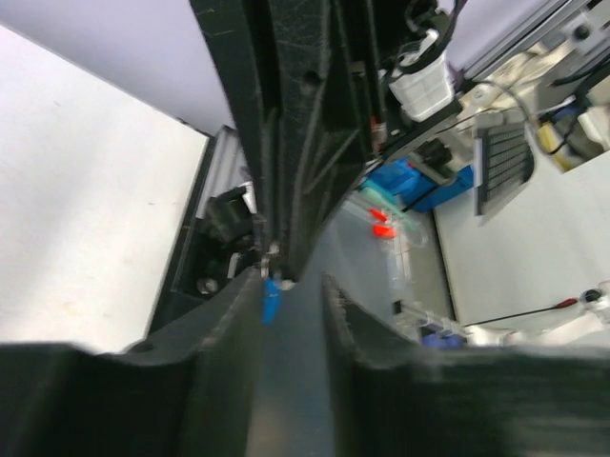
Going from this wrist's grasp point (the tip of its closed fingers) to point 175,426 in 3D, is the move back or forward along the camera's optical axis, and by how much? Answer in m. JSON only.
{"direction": "back", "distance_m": 0.091}

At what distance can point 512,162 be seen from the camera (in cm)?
74.4

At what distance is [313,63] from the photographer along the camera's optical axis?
0.14 m

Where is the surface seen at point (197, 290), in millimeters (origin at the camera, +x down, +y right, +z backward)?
(93, -168, -599)

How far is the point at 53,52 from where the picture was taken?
0.66 metres

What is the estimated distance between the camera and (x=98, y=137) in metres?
0.62

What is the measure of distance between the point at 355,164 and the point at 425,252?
8.538ft

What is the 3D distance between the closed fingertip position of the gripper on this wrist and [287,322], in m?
0.56

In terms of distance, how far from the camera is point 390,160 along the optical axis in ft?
1.72

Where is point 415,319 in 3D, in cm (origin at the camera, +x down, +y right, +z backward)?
(20.8, 26.9, -89.7)

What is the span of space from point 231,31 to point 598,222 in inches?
96.75

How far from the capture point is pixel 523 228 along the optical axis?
2.31 meters

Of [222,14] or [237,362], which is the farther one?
[222,14]

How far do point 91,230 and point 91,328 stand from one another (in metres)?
0.15

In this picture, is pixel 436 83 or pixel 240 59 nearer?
pixel 240 59

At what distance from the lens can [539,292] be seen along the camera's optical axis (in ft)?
6.87

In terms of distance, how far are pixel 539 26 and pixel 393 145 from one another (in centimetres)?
33.4

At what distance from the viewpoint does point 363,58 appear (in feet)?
0.56

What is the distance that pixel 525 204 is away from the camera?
7.730 ft

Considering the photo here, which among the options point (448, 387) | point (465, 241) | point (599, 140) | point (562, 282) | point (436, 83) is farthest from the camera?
point (465, 241)

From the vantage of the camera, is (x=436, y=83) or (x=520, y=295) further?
(x=520, y=295)

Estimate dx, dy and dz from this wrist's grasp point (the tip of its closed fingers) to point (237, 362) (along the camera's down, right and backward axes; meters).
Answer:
(0.015, -0.011, 0.057)

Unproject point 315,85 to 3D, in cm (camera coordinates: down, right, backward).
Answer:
(-5.7, 0.5, -14.5)

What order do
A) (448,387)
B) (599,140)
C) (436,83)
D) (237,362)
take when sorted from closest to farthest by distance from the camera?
1. (448,387)
2. (237,362)
3. (436,83)
4. (599,140)

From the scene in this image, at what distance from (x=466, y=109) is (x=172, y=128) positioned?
0.58 meters

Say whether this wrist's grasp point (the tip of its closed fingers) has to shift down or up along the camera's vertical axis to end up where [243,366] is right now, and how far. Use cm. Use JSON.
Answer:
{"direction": "down", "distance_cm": 1.9}
